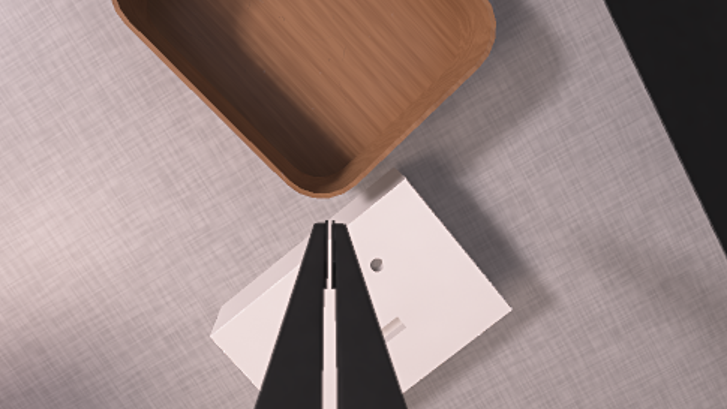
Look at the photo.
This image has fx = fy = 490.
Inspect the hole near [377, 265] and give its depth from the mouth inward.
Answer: approx. 0.5 cm
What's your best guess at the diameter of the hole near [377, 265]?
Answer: approx. 0.6 cm
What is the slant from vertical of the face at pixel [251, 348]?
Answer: approx. 90°
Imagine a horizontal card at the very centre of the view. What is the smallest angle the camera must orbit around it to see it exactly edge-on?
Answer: approx. 75°
